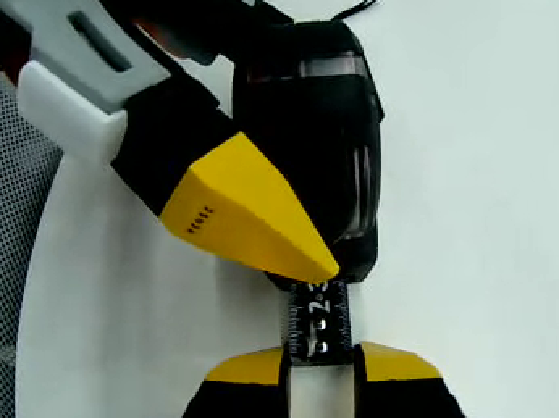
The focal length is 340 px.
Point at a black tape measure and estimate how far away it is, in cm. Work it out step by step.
Location: (317, 307)
Opposite edges: (287, 324), (349, 322)
Apparent span = √((349 - 287)² + (324 - 322)²) = 62 px
True span ≈ 2.3 cm
Distance = focal length × true span / apparent span = 340 × 2.3 / 62 = 12.6 cm
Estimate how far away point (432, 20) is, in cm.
26.1
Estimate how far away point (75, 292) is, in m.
0.138
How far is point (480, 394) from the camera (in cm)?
11.0
